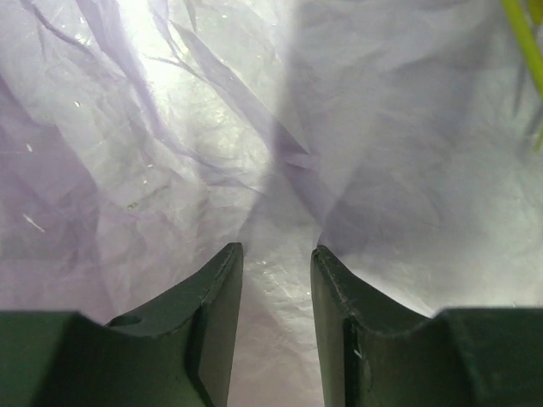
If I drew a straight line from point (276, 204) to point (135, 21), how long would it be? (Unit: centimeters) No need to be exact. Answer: 8 cm
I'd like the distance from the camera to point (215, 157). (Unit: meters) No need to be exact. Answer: 0.14 m
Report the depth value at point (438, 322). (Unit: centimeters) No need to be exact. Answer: 4 cm
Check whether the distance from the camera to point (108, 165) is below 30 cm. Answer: yes
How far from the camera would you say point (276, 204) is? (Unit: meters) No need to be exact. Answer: 0.14 m
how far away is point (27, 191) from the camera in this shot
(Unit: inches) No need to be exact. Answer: 6 in
